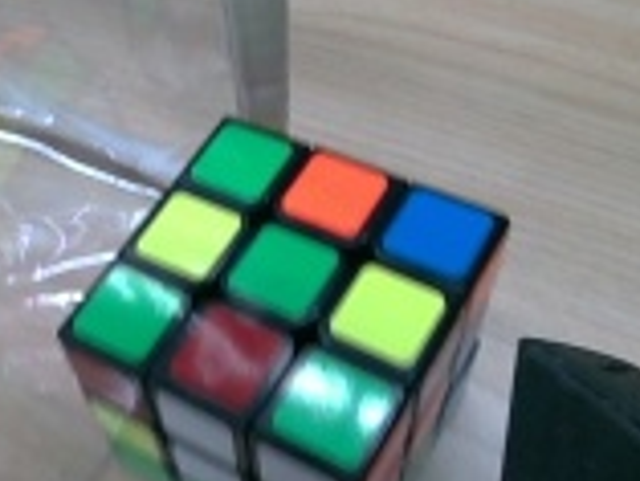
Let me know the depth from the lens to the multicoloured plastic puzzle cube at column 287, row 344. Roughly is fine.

about 14 centimetres

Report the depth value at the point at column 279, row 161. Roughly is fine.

about 16 centimetres

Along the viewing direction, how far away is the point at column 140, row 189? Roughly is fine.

about 23 centimetres

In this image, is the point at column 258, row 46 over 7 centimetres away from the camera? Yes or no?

yes

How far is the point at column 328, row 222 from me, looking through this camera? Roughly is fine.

about 15 centimetres

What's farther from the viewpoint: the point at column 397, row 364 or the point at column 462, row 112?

the point at column 462, row 112

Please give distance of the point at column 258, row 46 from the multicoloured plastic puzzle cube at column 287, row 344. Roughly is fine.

about 6 centimetres

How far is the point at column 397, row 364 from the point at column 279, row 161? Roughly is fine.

about 4 centimetres

